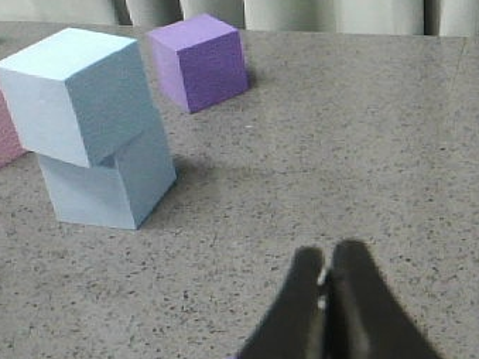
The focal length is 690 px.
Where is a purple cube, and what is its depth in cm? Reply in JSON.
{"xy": [197, 53], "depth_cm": 58.1}
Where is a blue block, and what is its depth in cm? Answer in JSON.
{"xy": [74, 88], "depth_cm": 39.8}
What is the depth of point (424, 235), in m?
0.432
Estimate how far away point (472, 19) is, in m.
0.688
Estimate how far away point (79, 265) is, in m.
0.436
